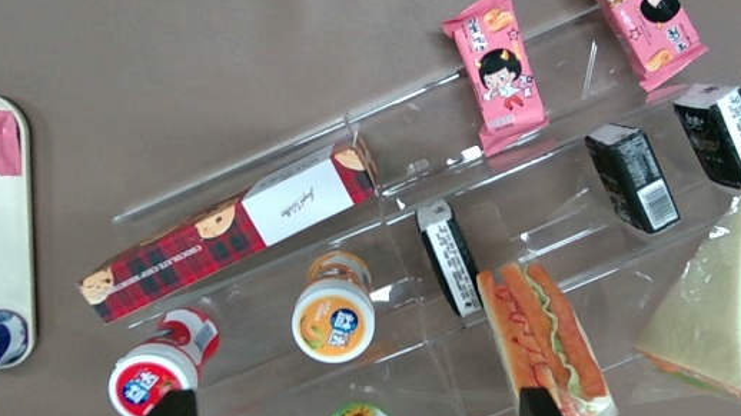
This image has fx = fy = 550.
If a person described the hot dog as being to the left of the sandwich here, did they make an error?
no
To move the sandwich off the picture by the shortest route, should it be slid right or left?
right
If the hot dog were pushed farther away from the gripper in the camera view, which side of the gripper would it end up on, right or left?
right
